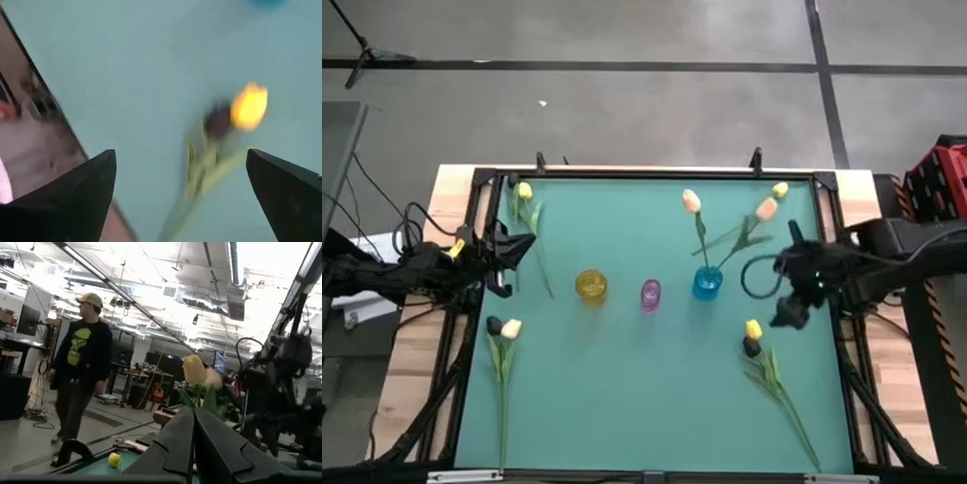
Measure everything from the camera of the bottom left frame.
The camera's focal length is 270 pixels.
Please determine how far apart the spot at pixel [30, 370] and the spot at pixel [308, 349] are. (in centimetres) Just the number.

429.8

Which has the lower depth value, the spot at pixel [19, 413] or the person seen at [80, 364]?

person seen at [80, 364]

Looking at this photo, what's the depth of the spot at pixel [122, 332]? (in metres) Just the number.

5.497

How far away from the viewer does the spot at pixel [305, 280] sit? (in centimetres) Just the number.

251.3

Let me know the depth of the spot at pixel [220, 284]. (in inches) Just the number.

181.2

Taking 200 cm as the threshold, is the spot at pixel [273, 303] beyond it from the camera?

yes

